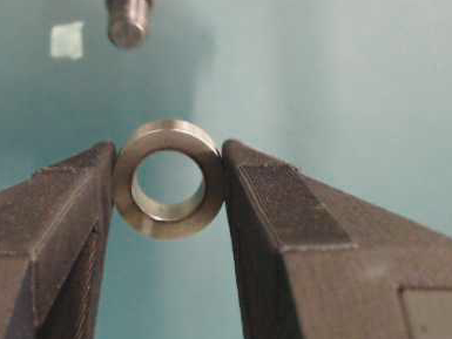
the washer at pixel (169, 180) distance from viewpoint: 26 cm
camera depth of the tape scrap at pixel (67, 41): 28 cm
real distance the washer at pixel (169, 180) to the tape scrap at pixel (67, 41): 7 cm
